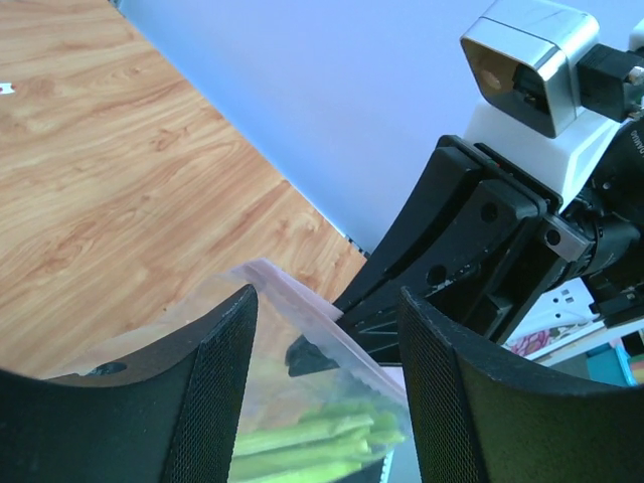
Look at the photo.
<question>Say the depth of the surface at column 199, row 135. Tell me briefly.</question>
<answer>The estimated depth of the surface at column 199, row 135 from the camera is 65.5 cm.</answer>
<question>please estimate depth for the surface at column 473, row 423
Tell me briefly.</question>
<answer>The surface at column 473, row 423 is at a depth of 7.0 cm.</answer>
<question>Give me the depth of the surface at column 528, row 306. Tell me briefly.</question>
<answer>The distance between the lens and the surface at column 528, row 306 is 17.7 cm.</answer>
